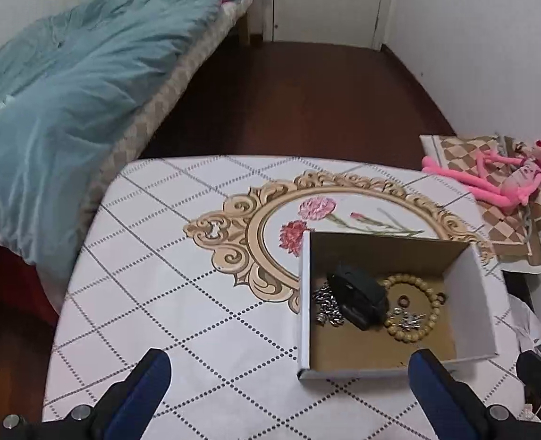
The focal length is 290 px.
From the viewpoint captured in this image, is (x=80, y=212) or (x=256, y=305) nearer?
(x=256, y=305)

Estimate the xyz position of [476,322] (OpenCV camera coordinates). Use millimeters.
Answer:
(200, 91, 217)

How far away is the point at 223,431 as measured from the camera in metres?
0.21

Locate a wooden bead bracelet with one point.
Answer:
(416, 307)

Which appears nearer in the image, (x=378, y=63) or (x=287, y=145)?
(x=287, y=145)

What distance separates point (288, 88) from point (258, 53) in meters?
0.62

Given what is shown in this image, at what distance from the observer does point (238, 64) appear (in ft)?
5.57

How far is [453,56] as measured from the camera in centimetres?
105.2

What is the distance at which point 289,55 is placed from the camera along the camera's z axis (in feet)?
5.96

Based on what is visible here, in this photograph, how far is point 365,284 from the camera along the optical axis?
0.24 m

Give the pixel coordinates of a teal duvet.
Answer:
(40,106)

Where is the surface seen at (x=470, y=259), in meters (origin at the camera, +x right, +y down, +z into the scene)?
(0.202, 0.032, 0.242)

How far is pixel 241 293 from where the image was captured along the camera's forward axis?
0.962 ft

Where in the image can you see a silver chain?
(327, 309)

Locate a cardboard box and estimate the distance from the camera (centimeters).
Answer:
(470, 305), 23.1 centimeters

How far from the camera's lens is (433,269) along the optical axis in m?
0.28

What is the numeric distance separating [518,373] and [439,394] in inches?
3.98

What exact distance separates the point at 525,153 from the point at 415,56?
45.43 inches

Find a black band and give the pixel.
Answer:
(357, 295)

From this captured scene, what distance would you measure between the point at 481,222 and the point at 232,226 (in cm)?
35.7

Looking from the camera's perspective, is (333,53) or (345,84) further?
(333,53)

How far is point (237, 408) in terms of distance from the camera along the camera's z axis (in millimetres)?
222

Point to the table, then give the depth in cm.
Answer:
[191,305], 28.5 cm
